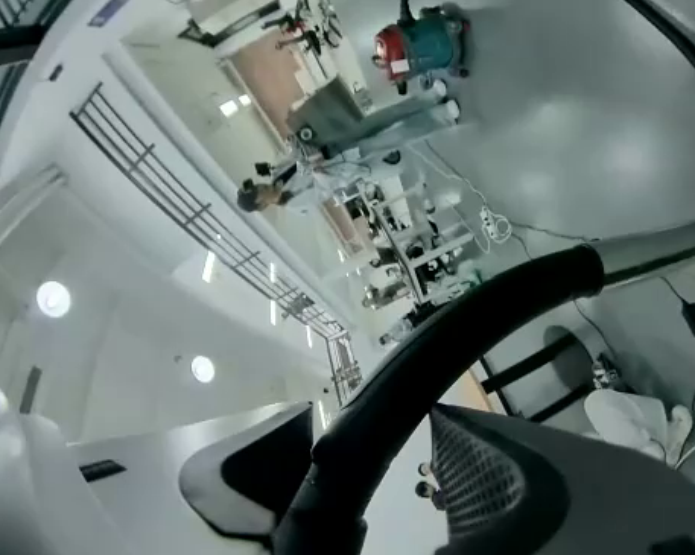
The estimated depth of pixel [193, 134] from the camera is 2.75 m.
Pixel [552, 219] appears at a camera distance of 0.95 m.
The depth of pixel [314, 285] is 5.30 m.
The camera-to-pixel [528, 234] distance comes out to 1.21 m.
